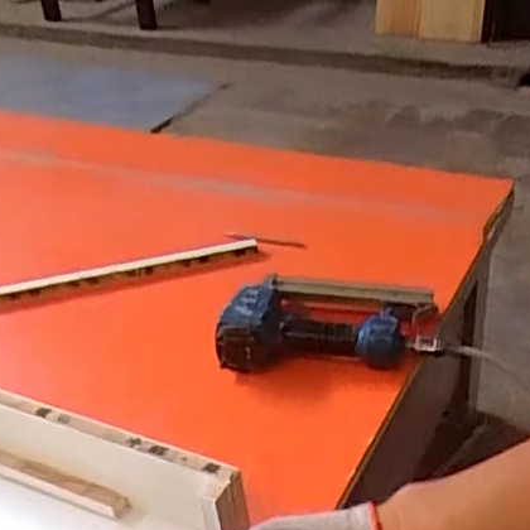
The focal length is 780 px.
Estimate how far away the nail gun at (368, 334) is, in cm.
90.2
